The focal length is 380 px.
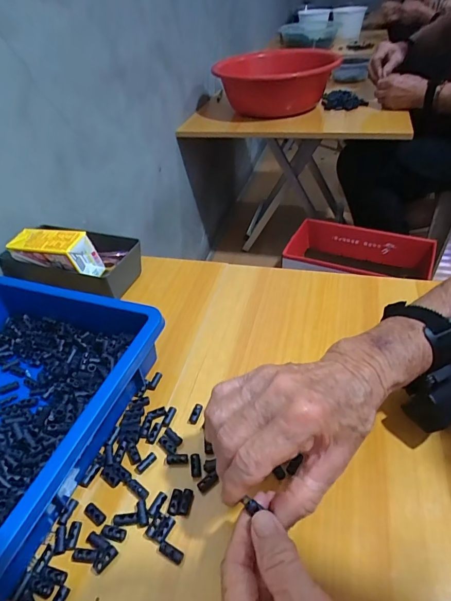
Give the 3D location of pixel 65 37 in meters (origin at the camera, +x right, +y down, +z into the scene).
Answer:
(-0.252, -0.413, 0.590)

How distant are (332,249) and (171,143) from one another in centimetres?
56.4

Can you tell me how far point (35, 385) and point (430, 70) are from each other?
1068 mm

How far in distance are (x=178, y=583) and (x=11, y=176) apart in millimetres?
533

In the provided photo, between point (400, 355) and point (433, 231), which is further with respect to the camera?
point (433, 231)

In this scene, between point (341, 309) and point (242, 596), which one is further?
point (341, 309)

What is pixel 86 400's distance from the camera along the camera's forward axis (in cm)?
34.8

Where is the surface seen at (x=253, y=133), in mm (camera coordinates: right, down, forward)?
(73, -436, 980)

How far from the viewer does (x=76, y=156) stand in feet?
2.16

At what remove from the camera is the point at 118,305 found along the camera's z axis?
15.60 inches

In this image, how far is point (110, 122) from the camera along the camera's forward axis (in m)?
0.74

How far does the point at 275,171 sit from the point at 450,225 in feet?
3.29

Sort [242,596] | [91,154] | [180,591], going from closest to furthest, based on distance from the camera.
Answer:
[242,596] → [180,591] → [91,154]

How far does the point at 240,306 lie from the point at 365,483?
242 mm

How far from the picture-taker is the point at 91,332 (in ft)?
1.41

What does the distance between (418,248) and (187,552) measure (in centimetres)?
102.8

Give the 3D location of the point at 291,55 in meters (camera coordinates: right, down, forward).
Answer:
(0.193, -0.715, 1.094)

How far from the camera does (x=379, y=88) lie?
0.95m

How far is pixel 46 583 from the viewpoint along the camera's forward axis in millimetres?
269

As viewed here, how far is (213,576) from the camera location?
0.877ft

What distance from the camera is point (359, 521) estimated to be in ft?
0.93

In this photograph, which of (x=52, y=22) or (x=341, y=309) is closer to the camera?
(x=341, y=309)

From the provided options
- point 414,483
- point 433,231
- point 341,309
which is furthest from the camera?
point 433,231
